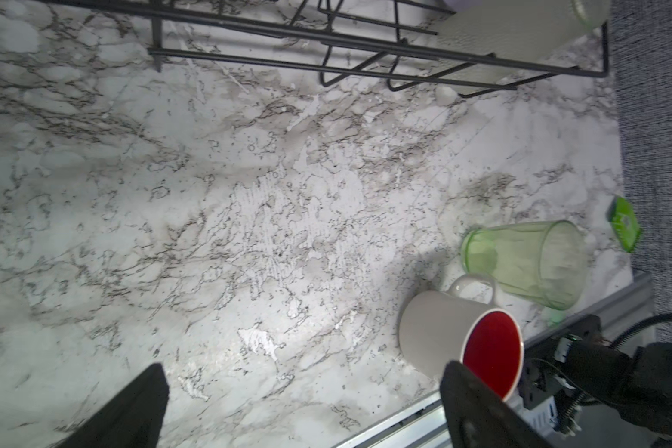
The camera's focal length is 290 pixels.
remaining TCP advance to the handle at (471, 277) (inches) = 7
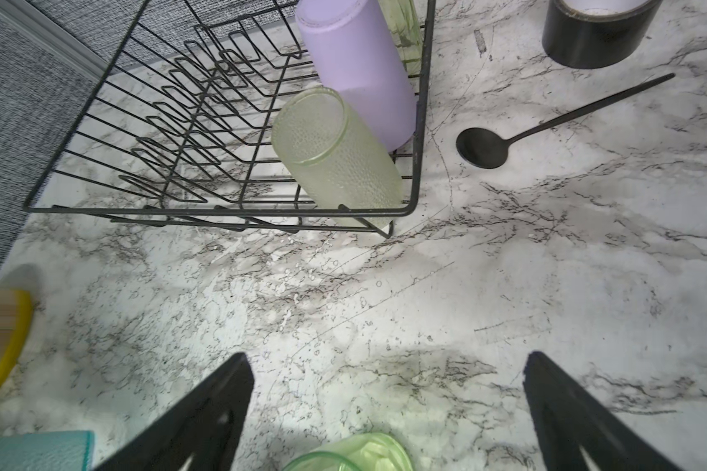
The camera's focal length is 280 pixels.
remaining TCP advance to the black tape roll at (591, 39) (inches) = 10
